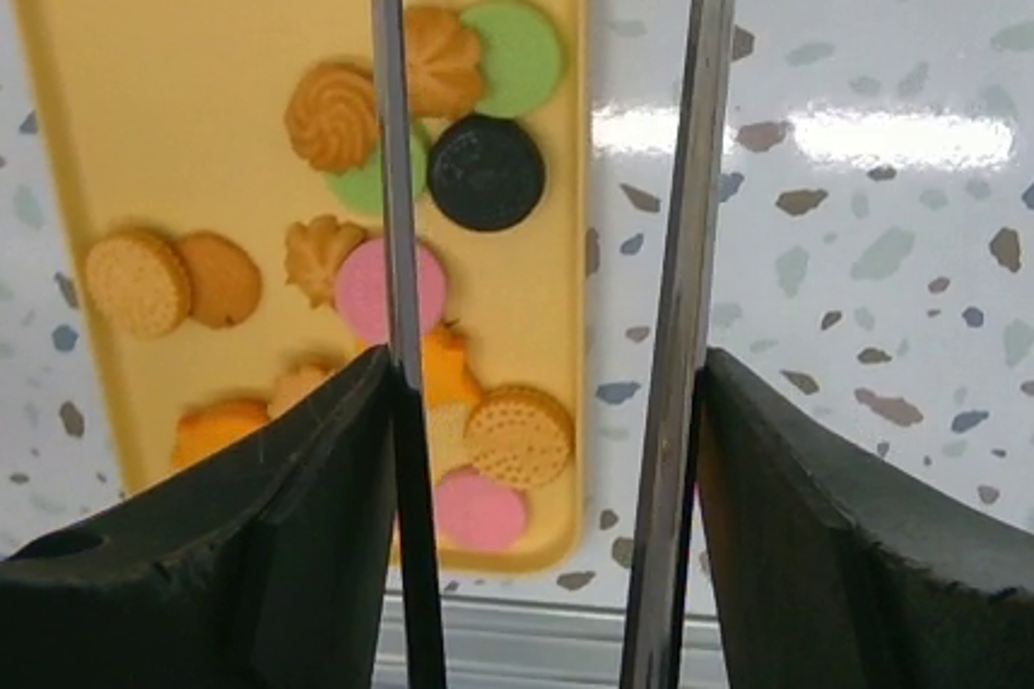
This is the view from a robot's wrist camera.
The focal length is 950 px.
gripper opening for the black round (m) ... 0.045
the orange cookie at (133, 271) width across (m) ... 0.047
dist the orange swirl at (331, 114) to the black round at (485, 162) (m) ... 0.060
